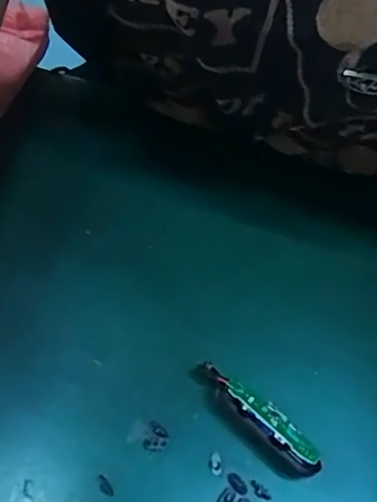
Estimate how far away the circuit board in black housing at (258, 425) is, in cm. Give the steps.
Edges: (197, 364), (319, 471)
Real span ≈ 6.7 cm
Span in pixels = √((319 − 197)² + (471 − 364)²) = 162 px
Focal length ≈ 560 px
Depth = focal length × real span / span in pixels = 560 × 6.7 / 162 = 23.2 cm
